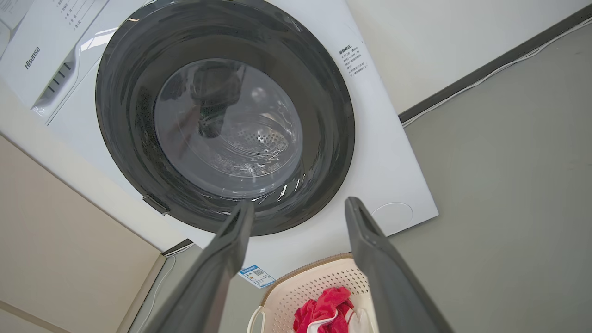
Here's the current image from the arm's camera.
Checking: how far is the spot at <308, 231> from my camera right now (m)? Answer in JSON.
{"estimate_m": 0.601}

I want the one farther from the camera, the spot at <87, 16> or the spot at <498, 242>. Answer in JSON.
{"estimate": "spot at <498, 242>"}

Say the depth of the spot at <251, 122>. Answer in m. Answer in JSON.
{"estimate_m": 0.481}

How much distance separates the camera from the spot at <322, 151> (m)? Answer in JSON.
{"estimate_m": 0.456}

